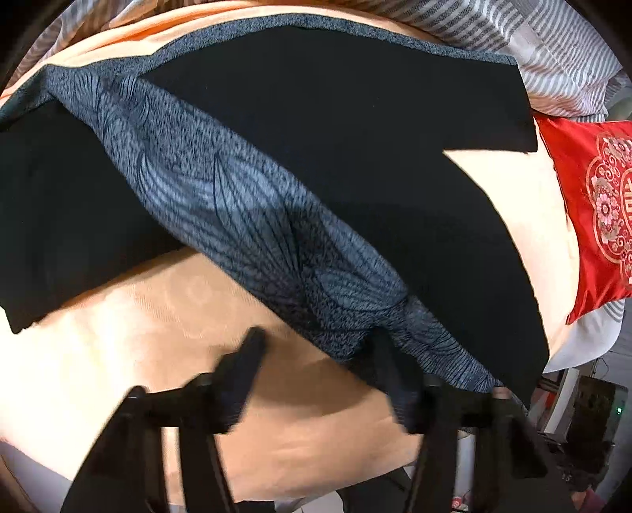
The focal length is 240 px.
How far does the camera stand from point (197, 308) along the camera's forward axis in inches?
4.22

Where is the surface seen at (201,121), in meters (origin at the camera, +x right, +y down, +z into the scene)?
(-0.056, -0.070, 0.094)

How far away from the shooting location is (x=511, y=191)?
0.17 metres

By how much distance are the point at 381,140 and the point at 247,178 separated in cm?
8.1

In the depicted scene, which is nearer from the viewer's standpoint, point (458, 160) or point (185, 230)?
point (185, 230)

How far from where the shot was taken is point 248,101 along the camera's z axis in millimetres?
103

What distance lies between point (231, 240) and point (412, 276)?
9.8 centimetres

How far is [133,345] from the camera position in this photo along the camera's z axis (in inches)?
3.80

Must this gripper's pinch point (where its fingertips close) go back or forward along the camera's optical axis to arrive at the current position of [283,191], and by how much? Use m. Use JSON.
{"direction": "back", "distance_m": 0.026}

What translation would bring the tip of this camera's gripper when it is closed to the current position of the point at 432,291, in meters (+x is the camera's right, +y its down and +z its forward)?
(0.071, -0.019, 0.005)

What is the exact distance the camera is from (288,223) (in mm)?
106

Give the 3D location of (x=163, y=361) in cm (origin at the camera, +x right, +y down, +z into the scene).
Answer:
(-8.0, 5.0, 10.2)

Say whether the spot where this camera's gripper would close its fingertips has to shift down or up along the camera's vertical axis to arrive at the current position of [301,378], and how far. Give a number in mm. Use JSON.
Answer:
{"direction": "down", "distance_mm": 27}

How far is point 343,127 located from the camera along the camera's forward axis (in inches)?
4.67

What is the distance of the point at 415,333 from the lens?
0.13 metres

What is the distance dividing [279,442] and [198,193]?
0.15m

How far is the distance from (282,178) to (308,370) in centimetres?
9.9

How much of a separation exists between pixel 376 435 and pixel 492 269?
0.496 feet

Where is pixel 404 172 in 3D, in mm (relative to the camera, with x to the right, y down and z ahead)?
(52, -55, 130)

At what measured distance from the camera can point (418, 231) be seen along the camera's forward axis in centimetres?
13.2

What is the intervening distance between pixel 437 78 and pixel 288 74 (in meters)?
0.14

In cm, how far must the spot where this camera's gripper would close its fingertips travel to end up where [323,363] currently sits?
1.9

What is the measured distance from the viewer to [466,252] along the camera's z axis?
0.471 feet

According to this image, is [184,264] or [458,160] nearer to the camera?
[184,264]

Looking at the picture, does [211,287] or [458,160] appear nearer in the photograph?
[211,287]
